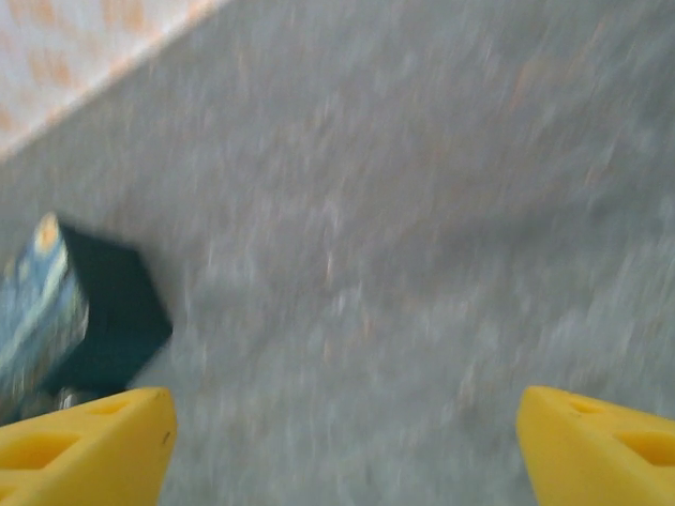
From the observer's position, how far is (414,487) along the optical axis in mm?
222

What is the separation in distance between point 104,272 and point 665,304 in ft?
1.20

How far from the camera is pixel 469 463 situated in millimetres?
212

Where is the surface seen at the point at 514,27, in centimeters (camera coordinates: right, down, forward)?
(11.6, -14.7, 26.7)

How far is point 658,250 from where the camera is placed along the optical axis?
197mm

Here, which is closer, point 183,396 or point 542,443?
point 542,443

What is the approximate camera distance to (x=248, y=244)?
1.083 ft

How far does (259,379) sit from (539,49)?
281 millimetres

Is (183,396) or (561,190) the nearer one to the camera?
(561,190)

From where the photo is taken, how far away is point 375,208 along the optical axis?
0.923 feet

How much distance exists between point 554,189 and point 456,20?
0.15 metres

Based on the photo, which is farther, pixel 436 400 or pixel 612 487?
pixel 436 400

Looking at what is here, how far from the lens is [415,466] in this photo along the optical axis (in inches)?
8.84

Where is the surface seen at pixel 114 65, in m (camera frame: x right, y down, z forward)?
(-0.286, -0.240, 0.533)

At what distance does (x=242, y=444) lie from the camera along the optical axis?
0.926 feet

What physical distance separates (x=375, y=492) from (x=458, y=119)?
230 mm

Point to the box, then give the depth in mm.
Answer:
[39,301], 316 mm

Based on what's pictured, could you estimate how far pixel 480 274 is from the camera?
0.23 metres
